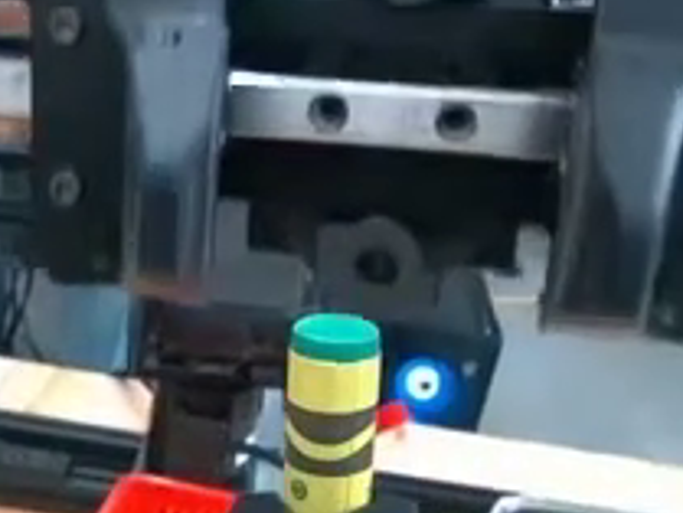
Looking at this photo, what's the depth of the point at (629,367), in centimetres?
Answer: 341.8 cm
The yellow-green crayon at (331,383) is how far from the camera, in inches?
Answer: 3.7 in
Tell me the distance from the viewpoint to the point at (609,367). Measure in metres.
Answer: 3.387 m
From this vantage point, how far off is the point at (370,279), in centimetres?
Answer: 18.5 cm
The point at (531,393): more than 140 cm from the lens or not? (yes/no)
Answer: Yes
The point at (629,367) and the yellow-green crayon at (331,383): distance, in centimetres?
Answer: 345.8 cm
